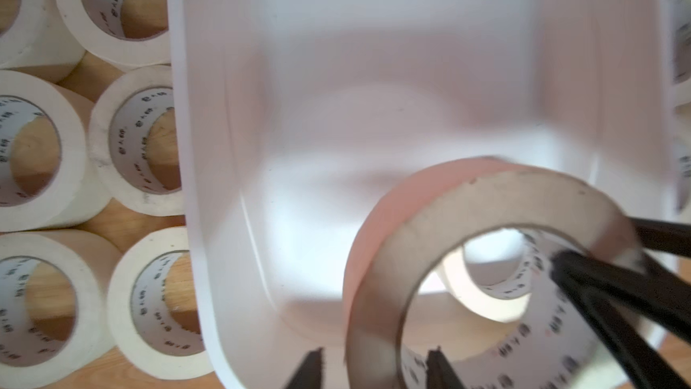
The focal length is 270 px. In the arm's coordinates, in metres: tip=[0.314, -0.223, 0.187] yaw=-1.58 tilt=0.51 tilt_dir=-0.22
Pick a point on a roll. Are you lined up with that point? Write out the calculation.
Roll: at (71, 182)
Where the gripper would land: (350, 271)
Gap right in the image: about -0.221 m
Gap up in the image: about 0.076 m
Image right, in the arm's axes = (cos(yaw), sin(yaw)) = (cos(-1.58), sin(-1.58)) = (-0.009, -1.000)
Image up, in the arm's axes = (-sin(yaw), cos(yaw)) = (1.000, -0.009)
Move = gap right * image right + gap up * image up = -0.221 * (-0.009, -1.000) + 0.076 * (1.000, -0.009) = (0.078, 0.220) m
Target = tip + move = (0.314, -0.223) + (0.078, 0.220) = (0.392, -0.003) m
Length of the move = sqrt(0.078^2 + 0.220^2) = 0.233 m
Lined up (within 0.02 m)? 0.233 >= 0.02, so no
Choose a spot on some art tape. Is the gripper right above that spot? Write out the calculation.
Art tape: at (164, 349)
Where the gripper would land: (350, 271)
Gap right in the image: about -0.155 m
Gap up in the image: about -0.051 m
Image right, in the arm's axes = (cos(yaw), sin(yaw)) = (cos(-1.58), sin(-1.58)) = (-0.009, -1.000)
Image up, in the arm's axes = (-sin(yaw), cos(yaw)) = (1.000, -0.009)
Move = gap right * image right + gap up * image up = -0.155 * (-0.009, -1.000) + (-0.051) * (1.000, -0.009) = (-0.050, 0.155) m
Target = tip + move = (0.314, -0.223) + (-0.050, 0.155) = (0.264, -0.068) m
Length of the move = sqrt((-0.050)^2 + 0.155^2) = 0.163 m
Lined up (within 0.02 m)? 0.163 >= 0.02, so no
